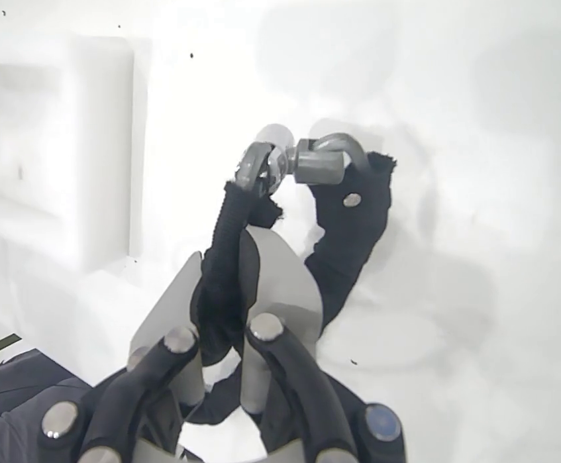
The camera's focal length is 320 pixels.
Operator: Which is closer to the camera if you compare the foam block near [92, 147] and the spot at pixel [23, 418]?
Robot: the foam block near [92, 147]
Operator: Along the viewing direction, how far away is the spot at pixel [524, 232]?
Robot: around 16.7 cm
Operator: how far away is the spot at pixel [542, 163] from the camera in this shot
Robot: around 15.9 cm
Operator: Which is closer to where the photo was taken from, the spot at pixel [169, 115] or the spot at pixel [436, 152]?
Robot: the spot at pixel [436, 152]
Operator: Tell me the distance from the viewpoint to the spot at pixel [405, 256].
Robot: around 18.7 cm
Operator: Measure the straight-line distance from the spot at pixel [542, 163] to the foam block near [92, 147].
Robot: around 24.2 cm
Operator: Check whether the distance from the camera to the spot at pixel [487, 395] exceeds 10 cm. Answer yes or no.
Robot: yes
